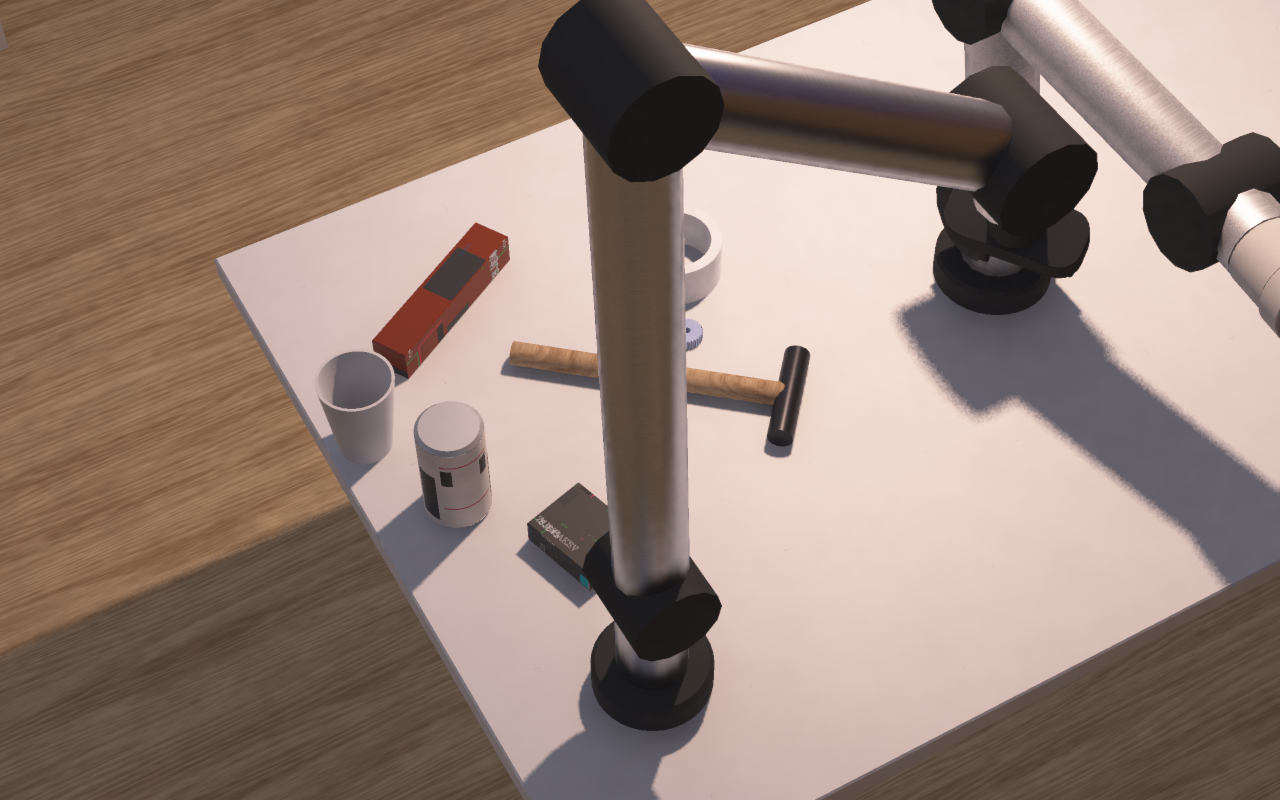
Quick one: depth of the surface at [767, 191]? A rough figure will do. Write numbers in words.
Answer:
two hundred thirty-seven centimetres
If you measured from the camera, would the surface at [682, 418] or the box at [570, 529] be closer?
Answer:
the surface at [682, 418]
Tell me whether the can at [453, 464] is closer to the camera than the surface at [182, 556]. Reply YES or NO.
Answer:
YES
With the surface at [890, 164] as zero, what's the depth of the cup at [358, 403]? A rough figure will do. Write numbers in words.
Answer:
sixty-six centimetres
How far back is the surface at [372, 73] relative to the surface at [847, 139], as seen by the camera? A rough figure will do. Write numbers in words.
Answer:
two hundred centimetres
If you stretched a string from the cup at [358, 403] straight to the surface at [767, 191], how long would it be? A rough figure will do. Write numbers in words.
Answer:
fifty-two centimetres
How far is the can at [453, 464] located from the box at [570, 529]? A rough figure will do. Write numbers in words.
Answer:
thirteen centimetres
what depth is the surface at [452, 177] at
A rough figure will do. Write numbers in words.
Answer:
two hundred thirty-nine centimetres
